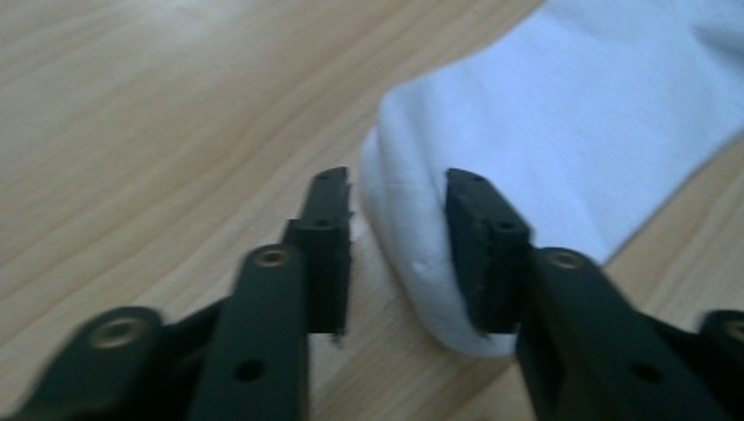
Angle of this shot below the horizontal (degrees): 68°
